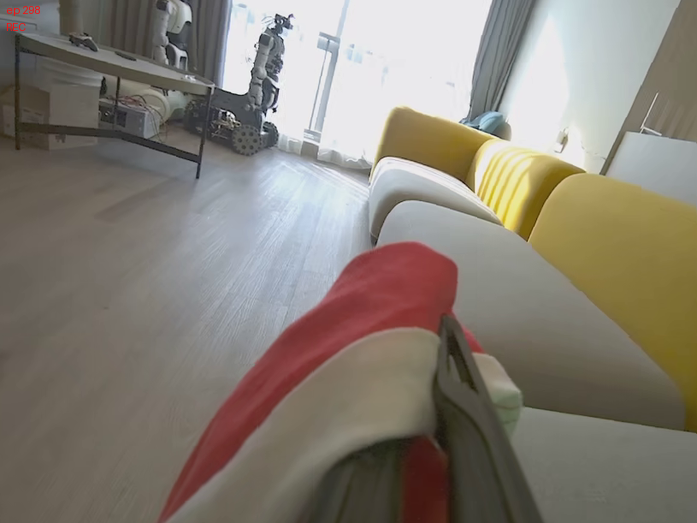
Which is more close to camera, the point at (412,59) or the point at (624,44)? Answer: point at (624,44)
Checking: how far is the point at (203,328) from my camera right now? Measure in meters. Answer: 1.19
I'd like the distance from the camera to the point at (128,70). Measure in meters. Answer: 1.99
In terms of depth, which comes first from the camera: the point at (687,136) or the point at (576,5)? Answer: point at (687,136)
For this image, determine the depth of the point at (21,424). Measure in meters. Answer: 0.81
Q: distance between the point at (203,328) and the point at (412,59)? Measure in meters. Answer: 3.42
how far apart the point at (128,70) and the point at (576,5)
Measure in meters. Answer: 2.76
